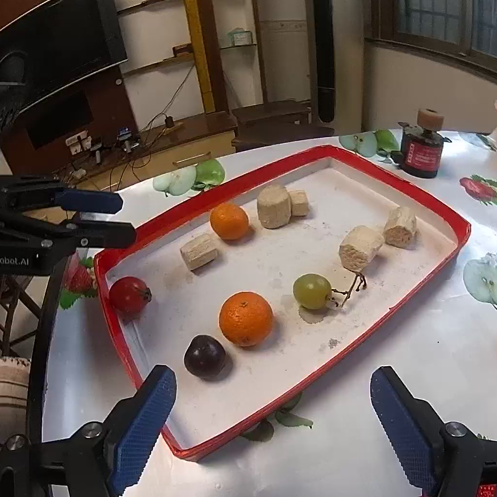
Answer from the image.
The red-rimmed tray near 348,191 stays put; to reach it, must the green grape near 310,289 move farther from the camera or closer to it?
A. closer
B. farther
B.
Imagine sliding the cherry tomato near 128,296 to where the green grape near 310,289 is: how far left/right, up/down and forward/back does it go, by the camera's axes?
A. 14.0 cm right, 0.5 cm up, 0.7 cm back
B. 14.0 cm left, 0.5 cm up, 0.7 cm back
A.
If we moved the red-rimmed tray near 348,191 instead of the camera, which way sideways would it need to go to be horizontally centred in the photo?
A. right
B. left
B.
Which side of the cherry tomato near 128,296 is the chunk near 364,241 on in the image, left or right?
A. left
B. right
B.
Considering only width, is the green grape too wide to pass between fingers opened to 4 cm?
A. Yes
B. No
B.
Assess: is the chunk too wide for a finger spread of 2 cm?
A. No
B. Yes
B.
